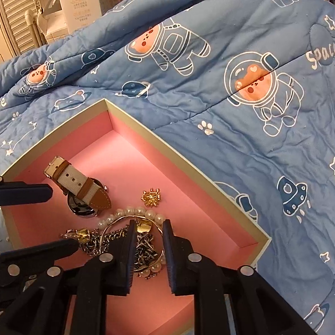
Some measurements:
Q1. Can you estimate how wide the gold charm seen at <151, 197> actually is?
A1. roughly 1.8 centimeters

Q2. Please report the distance between the lens and the gold charm seen at <151, 197>.
A2. Somewhere near 15.5 centimeters.

